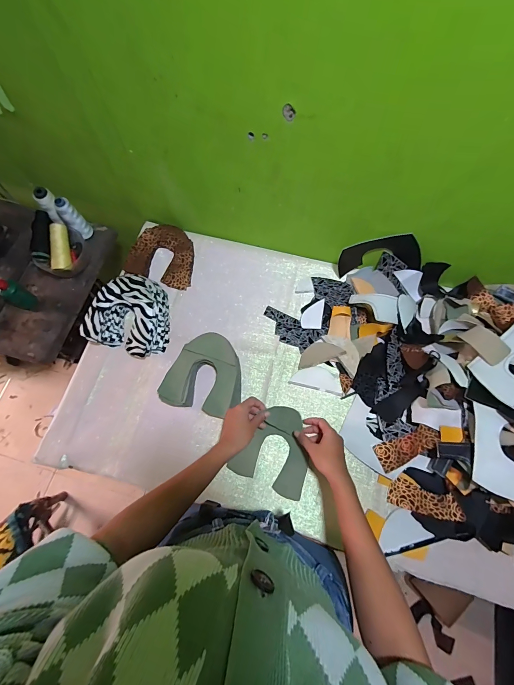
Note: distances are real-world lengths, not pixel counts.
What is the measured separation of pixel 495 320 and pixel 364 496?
1.557 feet

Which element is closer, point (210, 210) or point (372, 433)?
point (372, 433)

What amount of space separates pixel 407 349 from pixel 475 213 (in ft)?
0.902

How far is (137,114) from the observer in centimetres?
52.4

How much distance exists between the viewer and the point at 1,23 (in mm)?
457

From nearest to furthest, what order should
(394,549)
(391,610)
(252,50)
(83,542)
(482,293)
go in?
(83,542), (391,610), (252,50), (394,549), (482,293)

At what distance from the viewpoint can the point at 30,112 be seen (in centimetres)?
59.4

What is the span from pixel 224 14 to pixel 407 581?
160.9 cm

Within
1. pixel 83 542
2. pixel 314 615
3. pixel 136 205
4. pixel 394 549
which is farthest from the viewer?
pixel 136 205

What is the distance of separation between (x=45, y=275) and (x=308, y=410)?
0.732 metres

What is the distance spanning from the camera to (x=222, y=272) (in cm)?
74.5

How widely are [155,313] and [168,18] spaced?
1.525 feet

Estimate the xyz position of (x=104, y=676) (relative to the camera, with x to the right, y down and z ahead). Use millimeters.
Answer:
(-78, 171, 156)

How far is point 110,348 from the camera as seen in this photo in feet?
2.264

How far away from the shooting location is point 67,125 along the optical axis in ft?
1.987

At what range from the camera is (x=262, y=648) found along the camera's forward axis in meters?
0.201

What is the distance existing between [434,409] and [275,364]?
32.3 cm

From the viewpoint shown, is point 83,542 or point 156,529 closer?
point 83,542

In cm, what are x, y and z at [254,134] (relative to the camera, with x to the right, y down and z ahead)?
(-0.4, -34.4, 50.1)

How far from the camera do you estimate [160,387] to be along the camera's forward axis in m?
0.629

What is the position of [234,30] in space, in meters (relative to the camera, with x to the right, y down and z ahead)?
(-0.027, -0.383, 0.373)

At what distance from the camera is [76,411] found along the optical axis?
64.7 centimetres

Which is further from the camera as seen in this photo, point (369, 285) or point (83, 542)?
point (369, 285)
